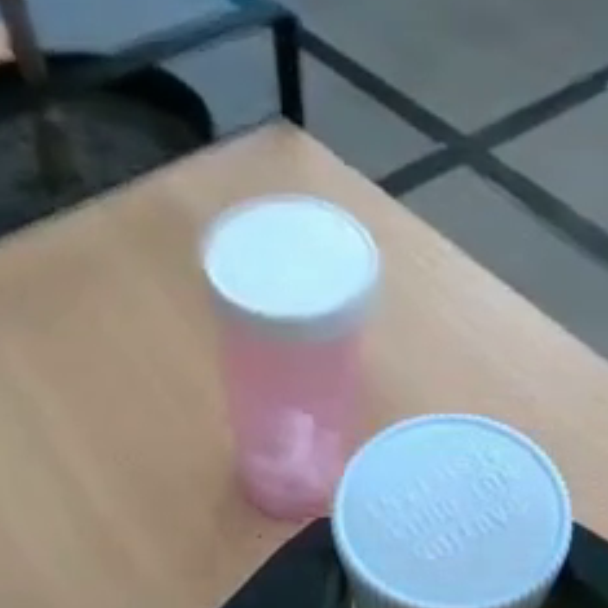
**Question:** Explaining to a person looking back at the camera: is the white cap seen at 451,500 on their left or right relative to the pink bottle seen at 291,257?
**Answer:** Left

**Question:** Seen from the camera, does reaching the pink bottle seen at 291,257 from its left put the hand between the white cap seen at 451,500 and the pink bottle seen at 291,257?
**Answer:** No

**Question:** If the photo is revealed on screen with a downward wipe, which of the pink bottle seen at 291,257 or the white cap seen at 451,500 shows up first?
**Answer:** The pink bottle

